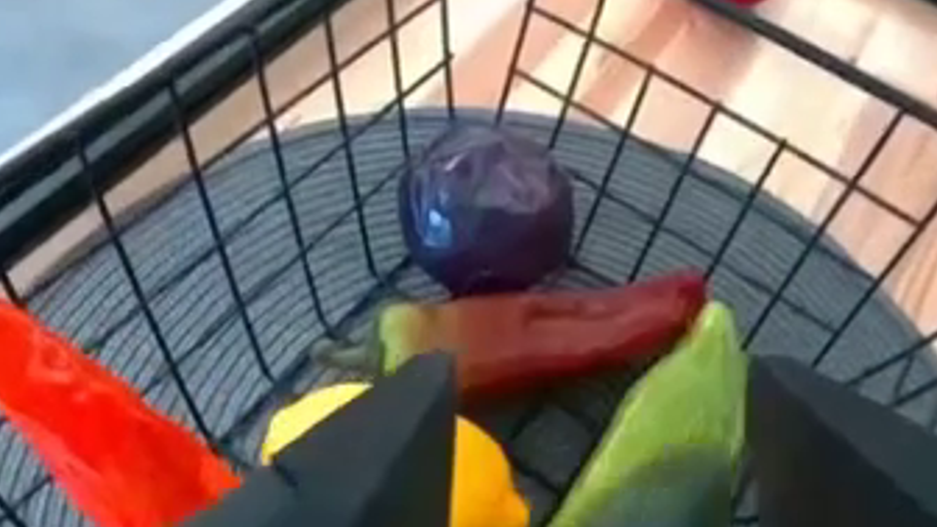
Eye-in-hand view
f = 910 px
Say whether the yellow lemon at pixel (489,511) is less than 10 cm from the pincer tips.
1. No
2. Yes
1.
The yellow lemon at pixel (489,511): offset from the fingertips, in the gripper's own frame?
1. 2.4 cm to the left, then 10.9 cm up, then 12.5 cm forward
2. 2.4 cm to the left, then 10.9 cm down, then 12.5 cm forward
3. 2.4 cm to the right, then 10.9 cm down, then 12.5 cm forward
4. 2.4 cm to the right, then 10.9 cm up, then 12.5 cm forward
2.
